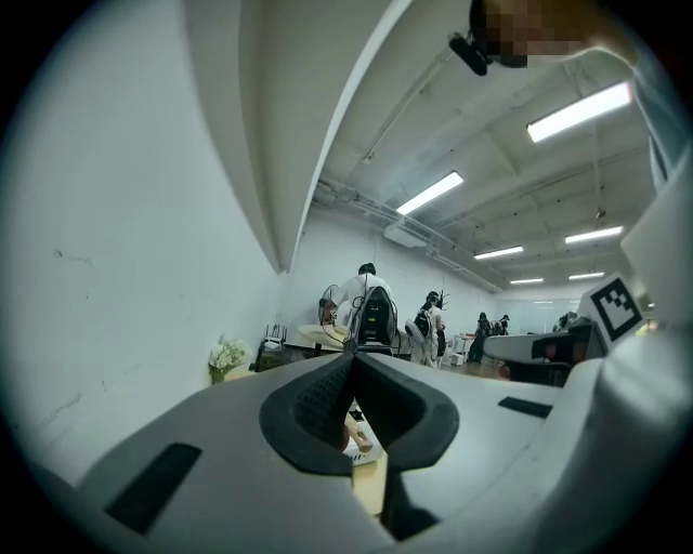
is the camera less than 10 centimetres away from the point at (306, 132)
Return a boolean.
false
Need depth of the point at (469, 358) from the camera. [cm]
353.9 centimetres
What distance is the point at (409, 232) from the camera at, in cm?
319.4 centimetres
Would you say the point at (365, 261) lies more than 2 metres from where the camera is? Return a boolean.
true
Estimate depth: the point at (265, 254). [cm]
94.3 centimetres
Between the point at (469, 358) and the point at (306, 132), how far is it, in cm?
534.2 centimetres
